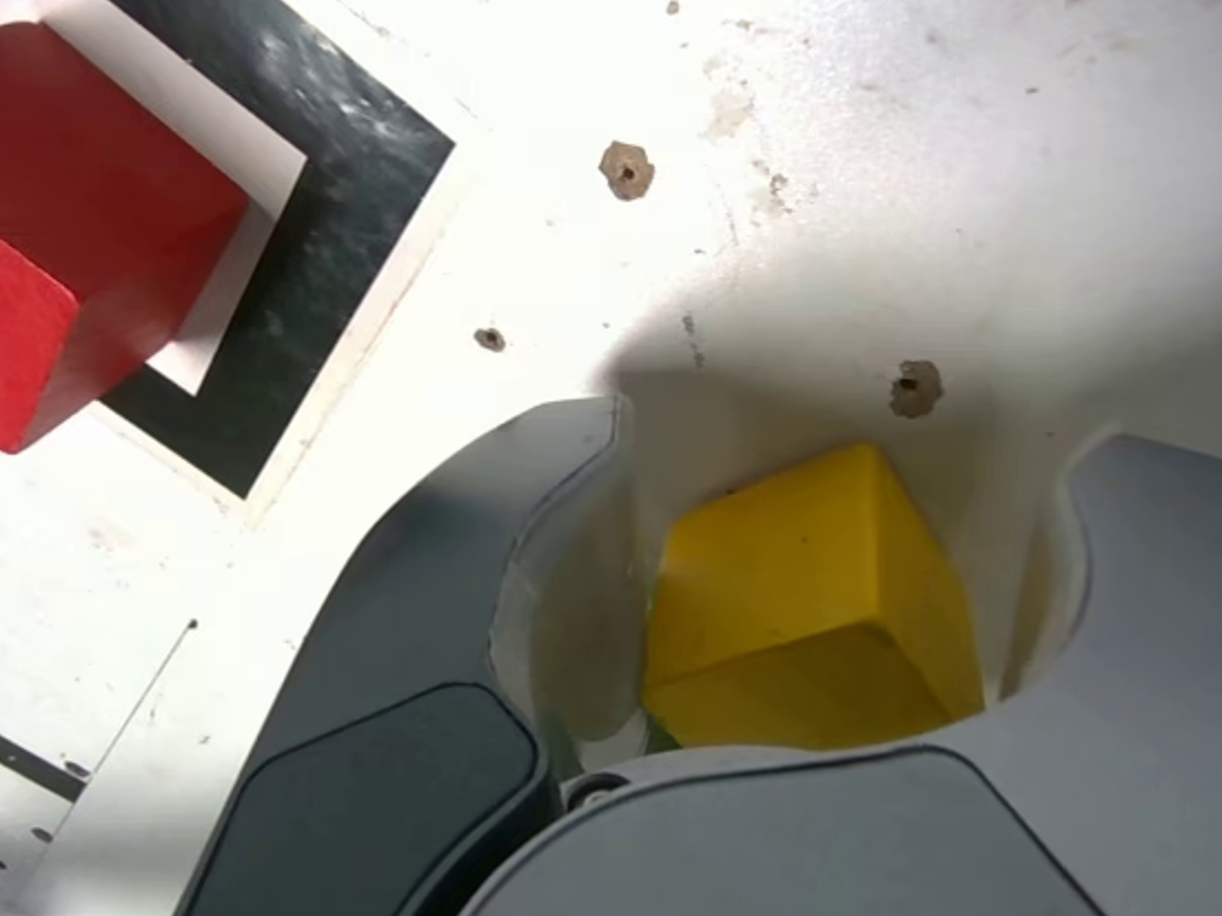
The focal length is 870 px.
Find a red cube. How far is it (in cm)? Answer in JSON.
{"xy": [78, 220], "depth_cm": 11.9}
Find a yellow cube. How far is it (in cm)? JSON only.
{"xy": [808, 624], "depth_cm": 11.6}
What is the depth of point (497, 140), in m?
0.13
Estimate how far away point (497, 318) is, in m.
0.15
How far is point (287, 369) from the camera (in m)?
0.16
